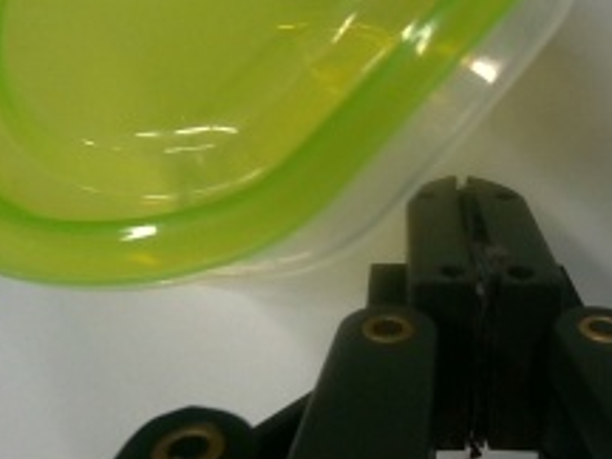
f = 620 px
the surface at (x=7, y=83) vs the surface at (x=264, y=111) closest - the surface at (x=264, y=111)
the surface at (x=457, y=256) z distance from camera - 81 millimetres
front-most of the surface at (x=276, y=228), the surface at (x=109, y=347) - the surface at (x=276, y=228)
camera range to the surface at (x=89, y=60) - 176 millimetres
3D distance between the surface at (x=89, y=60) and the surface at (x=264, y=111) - 64 millimetres
